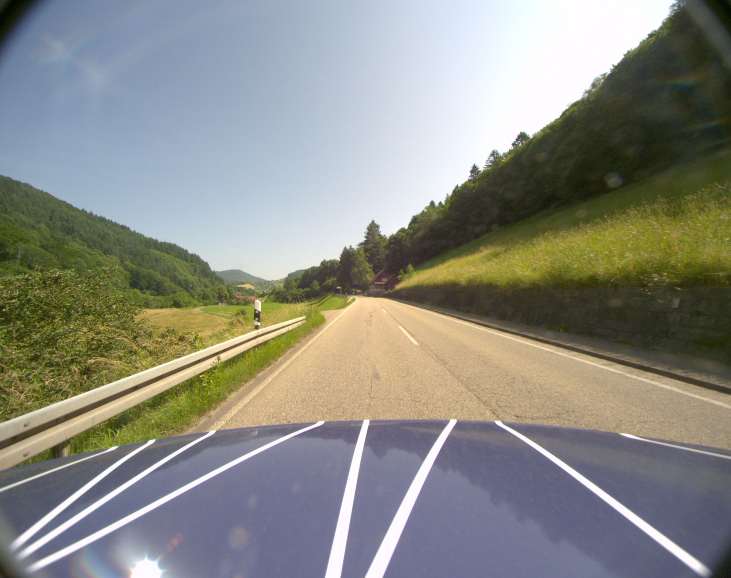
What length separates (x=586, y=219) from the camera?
25.6m

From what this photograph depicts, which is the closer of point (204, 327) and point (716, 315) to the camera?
point (716, 315)

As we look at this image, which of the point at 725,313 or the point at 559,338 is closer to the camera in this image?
the point at 725,313

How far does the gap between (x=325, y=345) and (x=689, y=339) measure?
336 inches

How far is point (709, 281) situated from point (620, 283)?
74.4 inches

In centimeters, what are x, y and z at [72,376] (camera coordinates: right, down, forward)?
(-444, 127, 387)

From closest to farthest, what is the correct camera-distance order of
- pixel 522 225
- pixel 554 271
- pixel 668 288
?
pixel 668 288 → pixel 554 271 → pixel 522 225

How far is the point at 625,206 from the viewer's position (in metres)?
22.6

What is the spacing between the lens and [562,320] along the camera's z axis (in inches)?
351

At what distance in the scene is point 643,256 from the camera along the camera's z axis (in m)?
7.37

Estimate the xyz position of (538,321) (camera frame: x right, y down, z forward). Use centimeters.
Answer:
(676, 117, 1012)

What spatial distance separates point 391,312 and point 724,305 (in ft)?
51.9

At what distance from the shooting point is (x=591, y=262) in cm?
845

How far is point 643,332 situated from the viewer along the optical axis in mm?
6266

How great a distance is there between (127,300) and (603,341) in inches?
533

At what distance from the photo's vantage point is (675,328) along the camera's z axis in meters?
5.69

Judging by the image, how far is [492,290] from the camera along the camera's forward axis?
46.9 feet

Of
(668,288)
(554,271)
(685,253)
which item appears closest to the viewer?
(668,288)

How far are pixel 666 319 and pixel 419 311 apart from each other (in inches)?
592

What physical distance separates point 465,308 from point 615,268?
10.5 m

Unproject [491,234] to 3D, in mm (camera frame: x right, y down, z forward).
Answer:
(38069, -17385, 78532)

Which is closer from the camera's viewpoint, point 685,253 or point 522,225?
point 685,253

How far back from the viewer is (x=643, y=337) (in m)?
6.27
